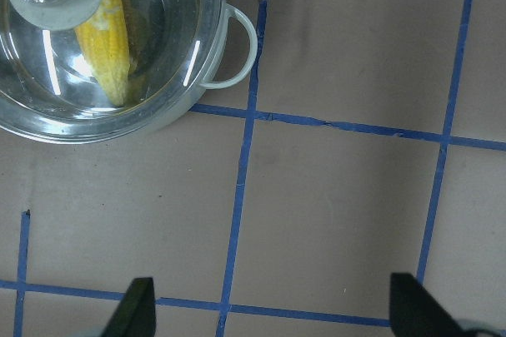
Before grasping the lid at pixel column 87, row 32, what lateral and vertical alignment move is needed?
left by 0.145 m and up by 0.135 m
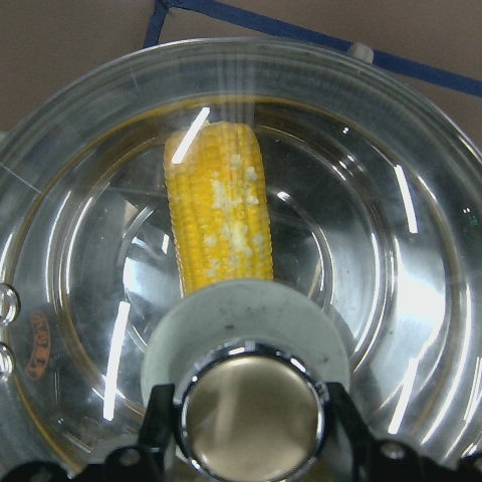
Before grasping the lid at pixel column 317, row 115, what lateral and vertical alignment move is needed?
right by 0.032 m and up by 0.105 m
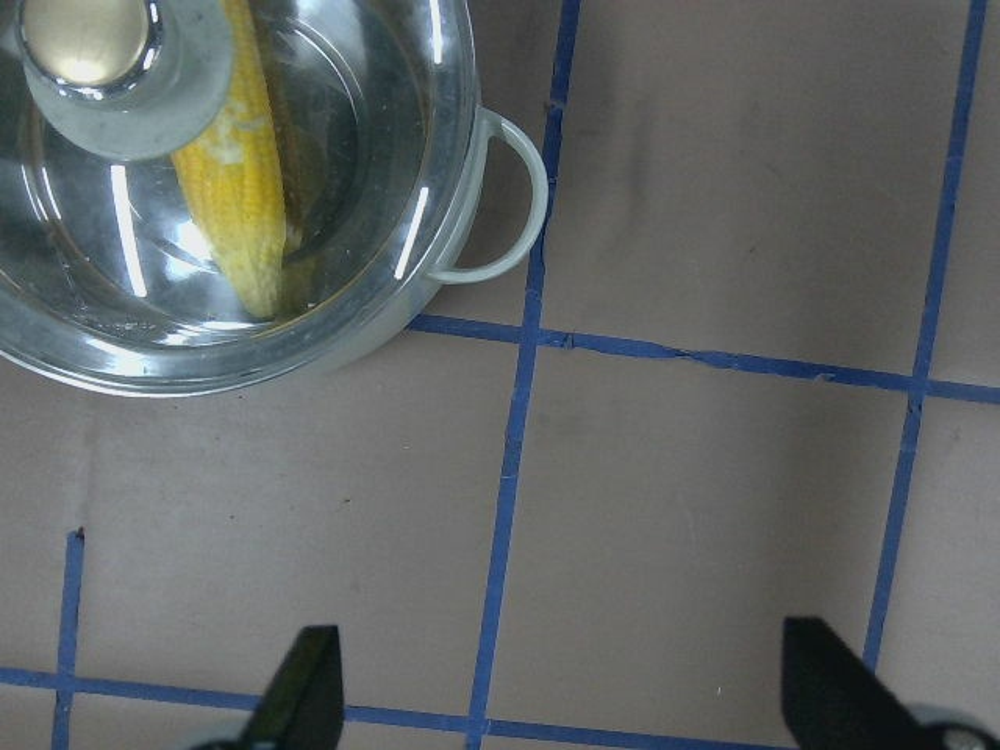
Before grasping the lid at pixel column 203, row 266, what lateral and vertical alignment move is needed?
left by 0.157 m and up by 0.088 m
